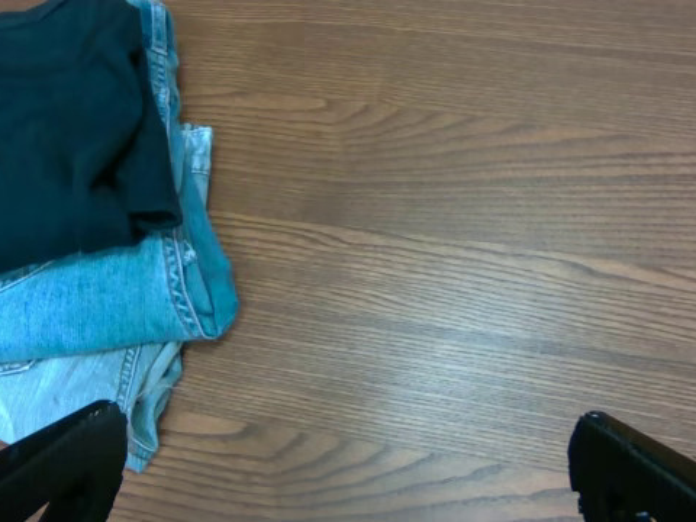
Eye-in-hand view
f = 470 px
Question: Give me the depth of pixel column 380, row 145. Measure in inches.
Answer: It's roughly 16.2in from the lens.

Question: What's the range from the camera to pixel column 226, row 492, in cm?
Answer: Approximately 32.7cm.

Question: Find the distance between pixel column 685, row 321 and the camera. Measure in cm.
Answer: Roughly 35.2cm from the viewpoint.

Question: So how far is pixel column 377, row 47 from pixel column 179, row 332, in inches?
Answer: Around 12.5in.

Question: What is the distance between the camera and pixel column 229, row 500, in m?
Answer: The depth is 0.325m.

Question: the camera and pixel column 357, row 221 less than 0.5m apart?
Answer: Yes

